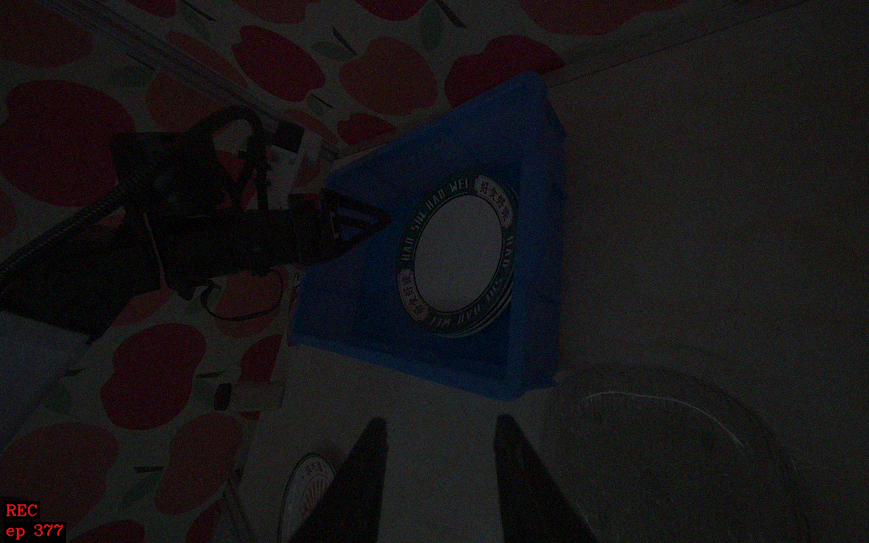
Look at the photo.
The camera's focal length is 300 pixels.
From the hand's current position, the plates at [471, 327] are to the right.
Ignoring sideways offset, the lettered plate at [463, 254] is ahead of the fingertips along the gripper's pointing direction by 0.26 metres.
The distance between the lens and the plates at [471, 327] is 0.30 metres.
